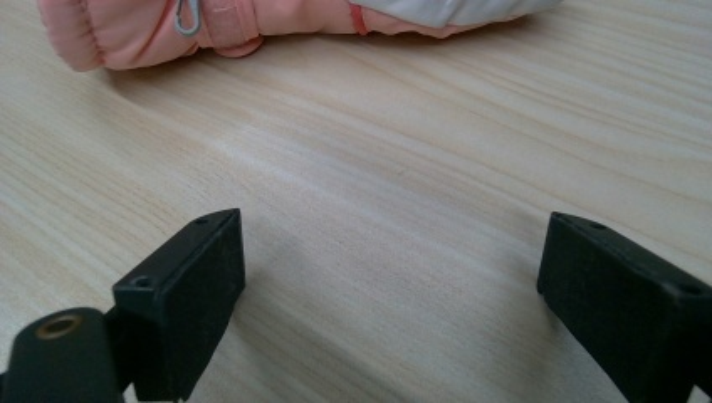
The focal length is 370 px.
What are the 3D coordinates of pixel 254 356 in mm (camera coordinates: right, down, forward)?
(-26, 40, 94)

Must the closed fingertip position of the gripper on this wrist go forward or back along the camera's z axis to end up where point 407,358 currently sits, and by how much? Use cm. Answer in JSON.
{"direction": "back", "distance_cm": 1.8}

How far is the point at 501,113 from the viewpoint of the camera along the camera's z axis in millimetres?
134

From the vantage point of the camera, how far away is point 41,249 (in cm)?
10.8

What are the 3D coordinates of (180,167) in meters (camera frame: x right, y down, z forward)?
(-0.059, -0.011, 0.122)

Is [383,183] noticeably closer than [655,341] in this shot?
No

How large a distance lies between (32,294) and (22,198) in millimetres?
34

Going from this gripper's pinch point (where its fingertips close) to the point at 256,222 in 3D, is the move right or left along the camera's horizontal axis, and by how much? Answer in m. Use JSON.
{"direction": "left", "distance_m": 0.039}

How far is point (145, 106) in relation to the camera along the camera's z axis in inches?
5.32

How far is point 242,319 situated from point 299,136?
0.208 ft

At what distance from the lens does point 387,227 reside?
0.11 m

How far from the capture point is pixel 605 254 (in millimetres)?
68

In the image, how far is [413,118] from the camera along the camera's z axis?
5.22 inches

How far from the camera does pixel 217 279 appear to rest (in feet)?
0.24

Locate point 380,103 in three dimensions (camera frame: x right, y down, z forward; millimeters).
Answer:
(9, -37, 136)

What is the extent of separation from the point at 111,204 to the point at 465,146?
4.65 inches

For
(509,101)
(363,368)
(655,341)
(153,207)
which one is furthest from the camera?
(509,101)

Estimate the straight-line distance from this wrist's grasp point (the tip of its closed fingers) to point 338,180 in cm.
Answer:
2.1

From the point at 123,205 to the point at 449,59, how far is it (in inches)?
5.14

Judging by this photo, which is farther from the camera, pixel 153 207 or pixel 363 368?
pixel 153 207

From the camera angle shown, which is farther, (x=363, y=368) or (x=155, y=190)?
(x=155, y=190)

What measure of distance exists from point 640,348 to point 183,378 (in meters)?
0.08

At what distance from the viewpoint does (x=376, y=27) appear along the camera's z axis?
0.14m

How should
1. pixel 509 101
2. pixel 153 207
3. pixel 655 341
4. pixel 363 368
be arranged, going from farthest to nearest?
1. pixel 509 101
2. pixel 153 207
3. pixel 363 368
4. pixel 655 341

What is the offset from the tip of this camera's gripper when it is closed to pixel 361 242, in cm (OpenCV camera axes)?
(-0.7, 0.6, -0.3)

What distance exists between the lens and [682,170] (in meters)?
0.12

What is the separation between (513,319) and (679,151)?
89mm
